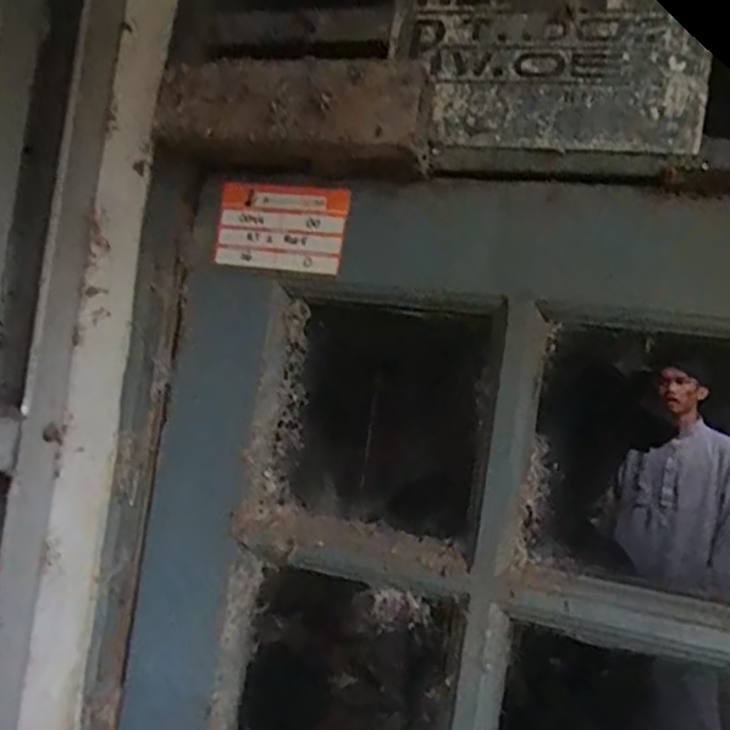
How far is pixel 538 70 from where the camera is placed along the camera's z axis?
17.70 inches

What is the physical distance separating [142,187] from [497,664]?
0.408 m

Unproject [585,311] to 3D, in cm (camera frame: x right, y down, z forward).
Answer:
(13.5, -3.3, 44.2)

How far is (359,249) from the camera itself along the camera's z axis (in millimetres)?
496

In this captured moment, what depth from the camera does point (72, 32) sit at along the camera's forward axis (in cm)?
48.5

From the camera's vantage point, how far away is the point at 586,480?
1.473 ft

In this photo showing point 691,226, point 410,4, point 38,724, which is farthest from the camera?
point 38,724

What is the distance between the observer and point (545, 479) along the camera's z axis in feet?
1.491

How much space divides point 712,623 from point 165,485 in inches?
14.61

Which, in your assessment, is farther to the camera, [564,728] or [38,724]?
[38,724]

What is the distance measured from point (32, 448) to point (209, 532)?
140 millimetres

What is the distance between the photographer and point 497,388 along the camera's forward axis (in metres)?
0.455

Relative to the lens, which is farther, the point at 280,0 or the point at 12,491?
the point at 280,0

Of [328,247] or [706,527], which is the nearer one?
[706,527]

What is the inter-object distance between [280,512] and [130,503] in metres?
0.117

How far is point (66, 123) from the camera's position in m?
0.497

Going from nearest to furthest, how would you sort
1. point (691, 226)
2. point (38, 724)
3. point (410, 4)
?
point (691, 226) < point (410, 4) < point (38, 724)

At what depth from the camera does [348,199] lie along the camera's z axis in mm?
492

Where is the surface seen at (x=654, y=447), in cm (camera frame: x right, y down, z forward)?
(17.7, 5.0, 44.1)

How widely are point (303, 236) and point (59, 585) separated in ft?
1.022

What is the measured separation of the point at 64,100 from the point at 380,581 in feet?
1.274

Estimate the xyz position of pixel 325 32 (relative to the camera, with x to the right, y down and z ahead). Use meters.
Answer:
(-0.027, -0.230, 0.498)

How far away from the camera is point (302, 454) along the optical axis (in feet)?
1.700
